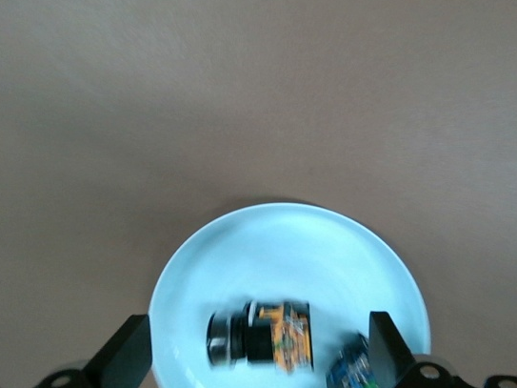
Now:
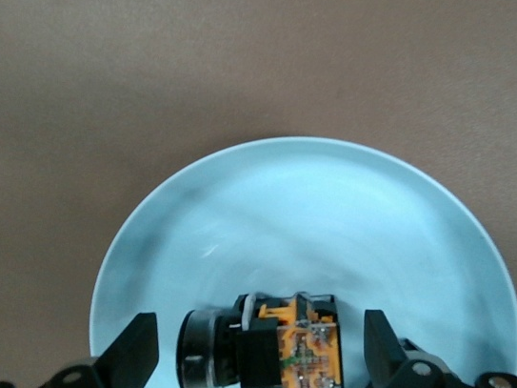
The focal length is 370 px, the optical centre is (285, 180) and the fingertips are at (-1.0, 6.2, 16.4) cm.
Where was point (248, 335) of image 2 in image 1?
[252, 329]
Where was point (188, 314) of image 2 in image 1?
[212, 314]
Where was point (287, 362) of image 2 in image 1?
[276, 346]
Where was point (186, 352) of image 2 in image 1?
[213, 338]
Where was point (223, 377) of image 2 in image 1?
[236, 354]
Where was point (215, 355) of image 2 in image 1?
[231, 341]
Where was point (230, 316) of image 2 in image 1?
[241, 316]
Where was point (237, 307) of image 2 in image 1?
[245, 310]
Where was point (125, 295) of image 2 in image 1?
[171, 300]
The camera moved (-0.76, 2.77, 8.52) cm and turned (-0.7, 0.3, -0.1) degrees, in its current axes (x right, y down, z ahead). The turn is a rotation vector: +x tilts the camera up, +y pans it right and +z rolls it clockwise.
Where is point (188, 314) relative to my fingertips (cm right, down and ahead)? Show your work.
Same point in image 1: (212, 314)
Lens distortion: small
Without the rotation = (212, 314) rotated by (0.7, -0.3, 0.1) degrees = (210, 309)
Shift in x = 210 − 188 = 22 px
Pixels from centre = 210 − 285 = -75 px
Depth = (focal length × move right − pixels from centre × move ahead) ÷ shift = (370 × (-0.76) − (-75) × 8.52) ÷ 22 = (-281.2 − (-639)) ÷ 22 = 357.8 ÷ 22 = 16.3 cm
Right of the camera = (x − centre x) × depth ÷ focal length = (188 − 285) × 16.3 ÷ 370 = -4.3 cm
Down from the camera = (y − centre y) × depth ÷ focal length = (314 − 180) × 16.3 ÷ 370 = 5.9 cm
From the fingertips = (right, down, depth) − fingertips = (-4.3, 5.9, 16.3) − (-1.0, 6.2, 16.4) = (-3.3, -0.3, -0.1) cm
Between the fingers? maybe
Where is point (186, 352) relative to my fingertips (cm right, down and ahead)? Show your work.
Same point in image 1: (213, 338)
Lens distortion: small
Without the rotation = (213, 338) rotated by (0.7, -0.3, 0.1) degrees = (211, 333)
Shift in x = 211 − 186 = 25 px
Pixels from centre = 211 − 285 = -74 px
Depth = (focal length × move right − pixels from centre × move ahead) ÷ shift = (370 × (-0.76) − (-74) × 8.52) ÷ 25 = (-281.2 − (-630.48)) ÷ 25 = 349.28 ÷ 25 = 14.0 cm
Right of the camera = (x − centre x) × depth ÷ focal length = (186 − 285) × 14.0 ÷ 370 = -3.7 cm
Down from the camera = (y − centre y) × depth ÷ focal length = (352 − 180) × 14.0 ÷ 370 = 6.5 cm
From the fingertips = (right, down, depth) − fingertips = (-3.7, 6.5, 14.0) − (-1.0, 6.2, 16.4) = (-2.7, 0.3, -2.4) cm
Between the fingers? maybe
